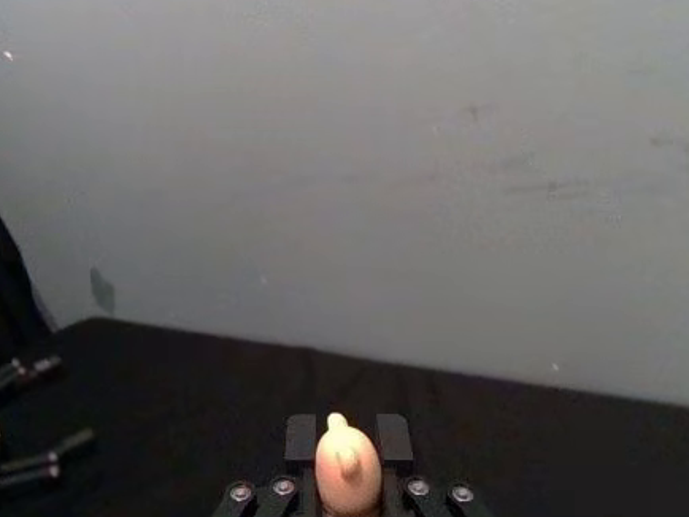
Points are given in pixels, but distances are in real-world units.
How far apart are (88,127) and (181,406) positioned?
327mm

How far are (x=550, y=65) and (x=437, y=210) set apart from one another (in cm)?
13.7

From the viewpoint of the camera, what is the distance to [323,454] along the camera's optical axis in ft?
0.477

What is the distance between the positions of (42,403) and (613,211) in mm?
629

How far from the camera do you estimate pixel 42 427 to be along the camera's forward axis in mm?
653

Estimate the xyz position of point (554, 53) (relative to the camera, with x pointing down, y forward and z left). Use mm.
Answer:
(-121, 367, -123)

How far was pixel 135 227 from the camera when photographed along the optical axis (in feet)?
2.381

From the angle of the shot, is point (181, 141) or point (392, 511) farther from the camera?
point (181, 141)

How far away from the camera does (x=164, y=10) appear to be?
0.529 meters

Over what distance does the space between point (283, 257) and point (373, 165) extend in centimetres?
15.9

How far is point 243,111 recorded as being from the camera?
53.5 cm

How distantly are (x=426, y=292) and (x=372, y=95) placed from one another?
0.167 m

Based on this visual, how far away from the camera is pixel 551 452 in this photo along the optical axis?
16.53 inches

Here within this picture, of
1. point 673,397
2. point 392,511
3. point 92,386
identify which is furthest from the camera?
point 92,386

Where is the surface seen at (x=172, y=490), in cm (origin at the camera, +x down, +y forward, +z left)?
(18.5, 49.7, 13.7)

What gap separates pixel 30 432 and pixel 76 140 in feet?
1.077

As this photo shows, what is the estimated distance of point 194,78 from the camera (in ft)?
1.800

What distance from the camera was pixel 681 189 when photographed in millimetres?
365

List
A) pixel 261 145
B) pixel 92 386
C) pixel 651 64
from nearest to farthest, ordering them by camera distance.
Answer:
pixel 651 64, pixel 261 145, pixel 92 386

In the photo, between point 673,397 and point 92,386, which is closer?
point 673,397

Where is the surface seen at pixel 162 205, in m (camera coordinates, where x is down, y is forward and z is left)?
(-0.058, 0.674, 0.199)

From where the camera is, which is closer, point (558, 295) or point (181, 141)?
point (558, 295)

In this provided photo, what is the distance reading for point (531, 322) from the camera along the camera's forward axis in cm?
47.2
